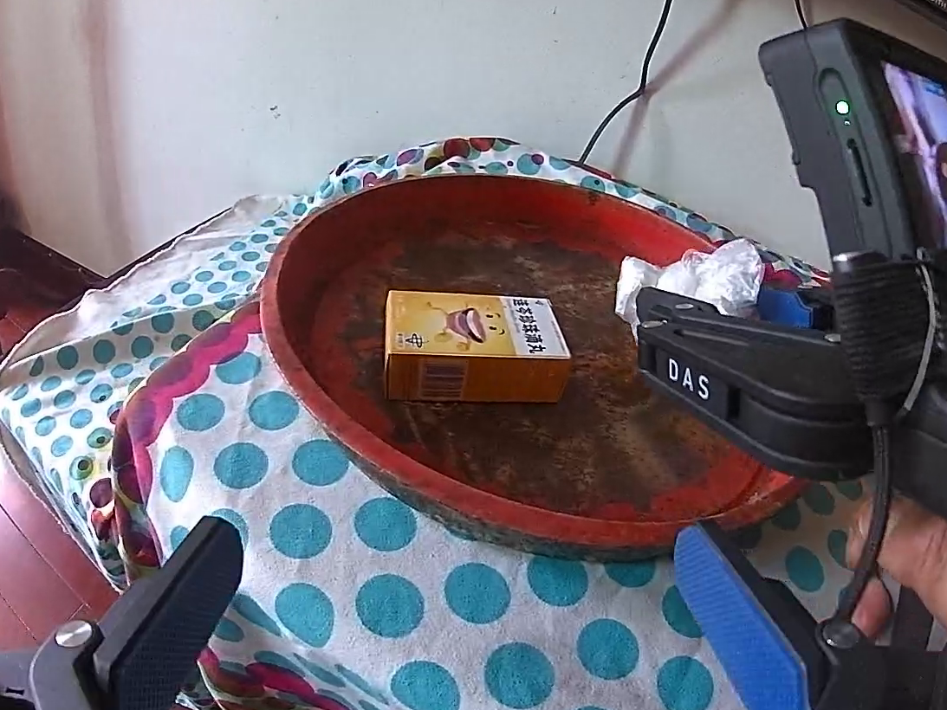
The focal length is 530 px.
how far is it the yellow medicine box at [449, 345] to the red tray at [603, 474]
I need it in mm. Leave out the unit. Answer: 93
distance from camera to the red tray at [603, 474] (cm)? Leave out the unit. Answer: 23.6
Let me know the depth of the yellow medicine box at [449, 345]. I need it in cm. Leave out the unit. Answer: 24.4
